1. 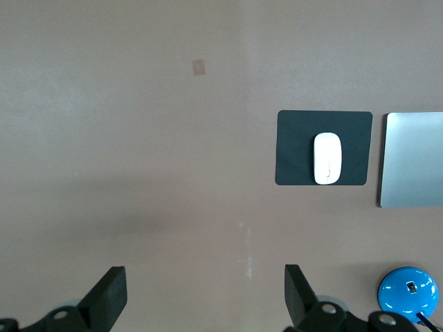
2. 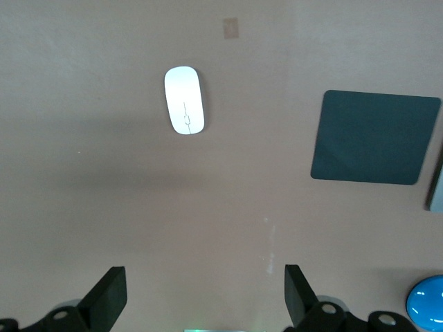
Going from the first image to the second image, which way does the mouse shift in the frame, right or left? left
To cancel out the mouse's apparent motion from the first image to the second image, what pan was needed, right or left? left
